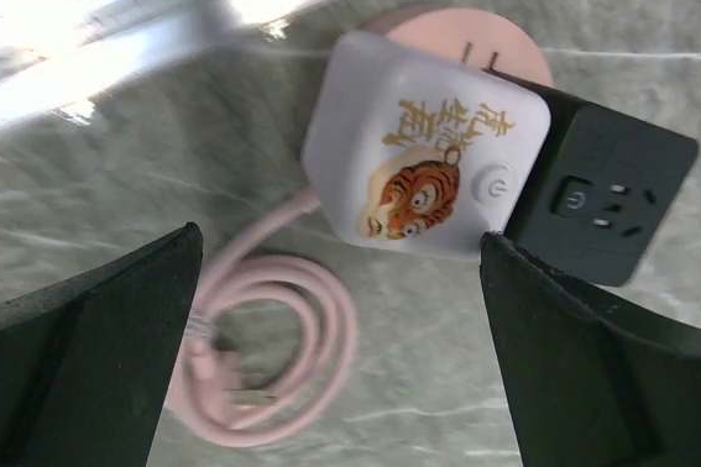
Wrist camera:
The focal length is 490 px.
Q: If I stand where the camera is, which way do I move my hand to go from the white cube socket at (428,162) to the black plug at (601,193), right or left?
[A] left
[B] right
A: B
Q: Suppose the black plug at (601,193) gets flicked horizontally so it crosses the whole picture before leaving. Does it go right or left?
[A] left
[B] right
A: A
